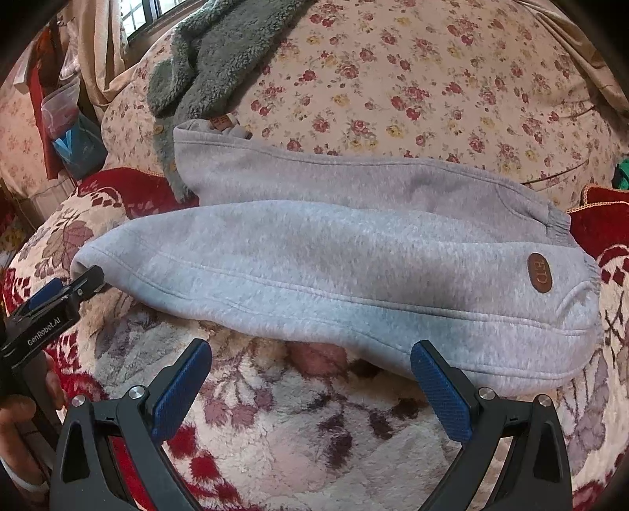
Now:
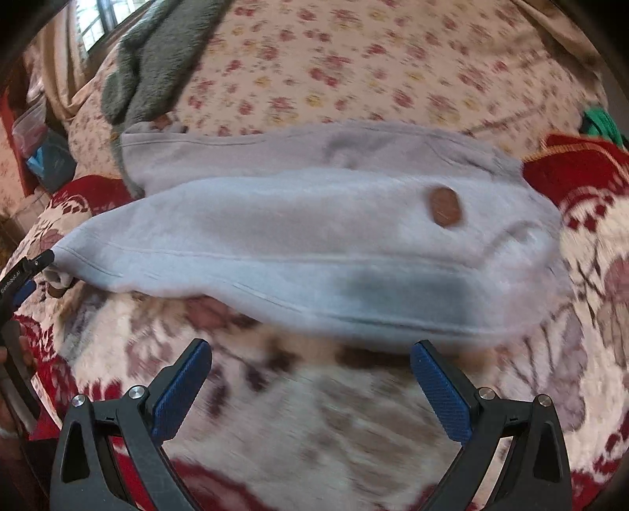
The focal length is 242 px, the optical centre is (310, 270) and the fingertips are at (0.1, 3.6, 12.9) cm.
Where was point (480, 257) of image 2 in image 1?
[559, 317]
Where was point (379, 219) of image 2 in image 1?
[499, 282]
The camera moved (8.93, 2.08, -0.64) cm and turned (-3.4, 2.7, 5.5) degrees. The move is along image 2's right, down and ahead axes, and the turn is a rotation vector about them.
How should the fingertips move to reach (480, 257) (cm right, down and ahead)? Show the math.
Match in image 1: (559, 317)
Lens distortion: too large to triangulate
Depth by eye ~ 13.1 cm
Right of the camera ~ 11.2 cm
Down from the camera ~ -0.9 cm
From the fingertips = (right, down, depth) - fingertips = (11.2, -0.9, 13.1) - (0.1, 3.6, 12.9) = (11.1, -4.5, 0.2) cm
If I closed now, would that point be between the fingertips? no
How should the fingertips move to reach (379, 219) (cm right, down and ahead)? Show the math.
Match in image 1: (499, 282)
Lens distortion: too large to triangulate
Depth by eye ~ 15.4 cm
Right of the camera ~ 4.6 cm
Down from the camera ~ -3.4 cm
From the fingertips = (right, down, depth) - fingertips = (4.6, -3.4, 15.4) - (0.1, 3.6, 12.9) = (4.5, -7.0, 2.5) cm
If I closed now, would that point be between the fingertips? no
